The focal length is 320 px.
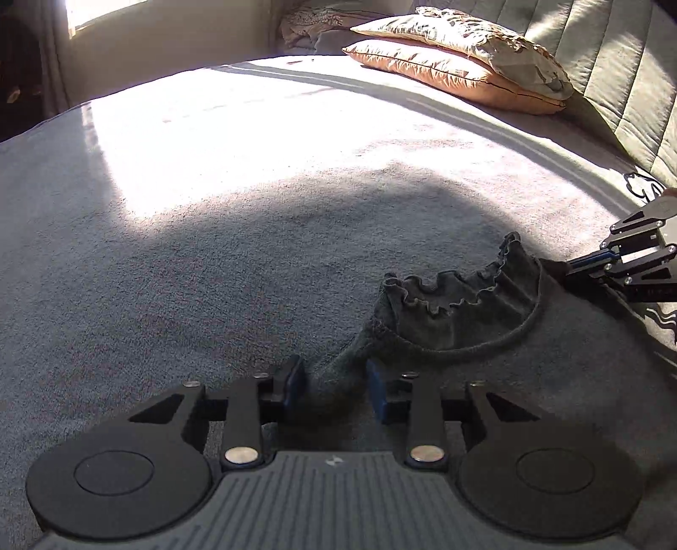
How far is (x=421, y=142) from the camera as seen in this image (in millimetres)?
381

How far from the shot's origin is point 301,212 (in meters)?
0.253

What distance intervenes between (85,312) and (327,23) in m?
1.802

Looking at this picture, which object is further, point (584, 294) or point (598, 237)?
point (598, 237)

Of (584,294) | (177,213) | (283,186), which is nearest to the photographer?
(584,294)

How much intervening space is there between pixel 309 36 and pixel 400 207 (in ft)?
5.712

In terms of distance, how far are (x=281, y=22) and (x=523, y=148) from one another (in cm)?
199.4

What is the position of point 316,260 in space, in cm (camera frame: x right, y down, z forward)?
(-1.1, -1.8, 21.5)

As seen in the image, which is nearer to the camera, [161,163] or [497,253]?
[497,253]

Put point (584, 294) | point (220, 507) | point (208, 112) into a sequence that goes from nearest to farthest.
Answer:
1. point (220, 507)
2. point (584, 294)
3. point (208, 112)

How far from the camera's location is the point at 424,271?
0.212 metres

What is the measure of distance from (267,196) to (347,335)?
0.159m

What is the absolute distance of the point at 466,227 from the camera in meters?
0.252

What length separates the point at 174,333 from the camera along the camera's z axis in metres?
0.167

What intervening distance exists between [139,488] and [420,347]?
0.142m

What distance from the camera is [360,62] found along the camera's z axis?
92.0 cm

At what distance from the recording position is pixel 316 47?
130.8 centimetres

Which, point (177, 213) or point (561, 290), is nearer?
point (561, 290)

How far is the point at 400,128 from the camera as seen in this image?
1.360 ft

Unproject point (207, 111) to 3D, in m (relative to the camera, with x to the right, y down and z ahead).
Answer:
(-0.230, -0.321, 0.478)

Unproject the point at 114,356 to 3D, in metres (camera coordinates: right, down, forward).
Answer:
(-0.130, 0.042, 0.151)

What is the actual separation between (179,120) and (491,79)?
64.3cm

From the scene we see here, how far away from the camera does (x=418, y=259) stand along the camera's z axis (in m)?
0.221
